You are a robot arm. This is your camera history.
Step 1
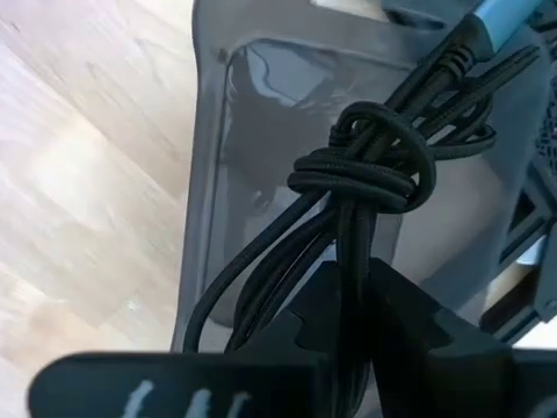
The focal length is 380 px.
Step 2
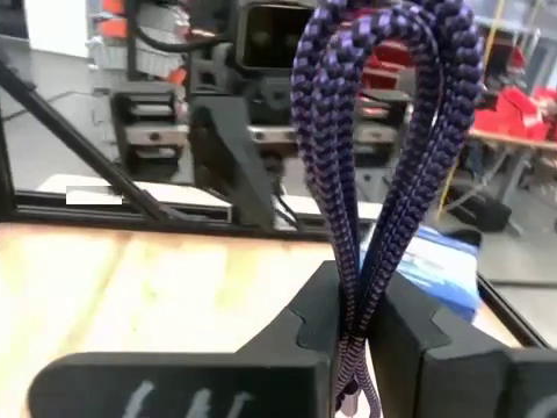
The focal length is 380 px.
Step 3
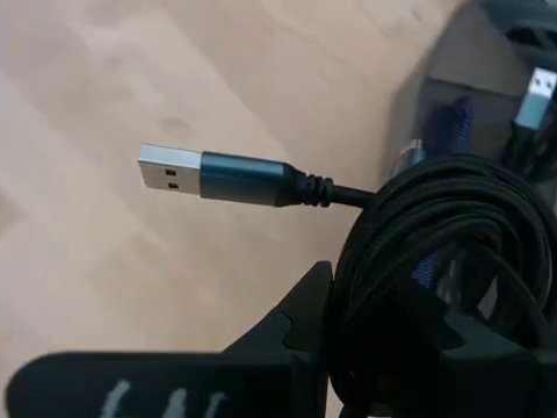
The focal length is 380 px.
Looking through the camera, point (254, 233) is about 21.9 cm away.
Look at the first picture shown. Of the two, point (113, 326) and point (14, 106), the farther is point (113, 326).
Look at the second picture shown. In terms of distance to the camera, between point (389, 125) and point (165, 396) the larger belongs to point (389, 125).
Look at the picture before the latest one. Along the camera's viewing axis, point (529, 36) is 431.3 cm out.
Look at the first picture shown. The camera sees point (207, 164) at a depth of 19.9 cm.
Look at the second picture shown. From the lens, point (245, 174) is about 18.6 cm away.
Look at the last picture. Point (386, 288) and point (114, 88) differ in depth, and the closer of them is point (386, 288).
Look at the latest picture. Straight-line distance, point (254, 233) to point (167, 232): 5.0 cm.
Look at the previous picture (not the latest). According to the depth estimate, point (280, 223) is 62.5 cm from the camera.
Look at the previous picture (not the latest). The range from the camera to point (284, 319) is 6.9 cm.
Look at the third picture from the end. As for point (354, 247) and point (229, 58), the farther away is point (229, 58).
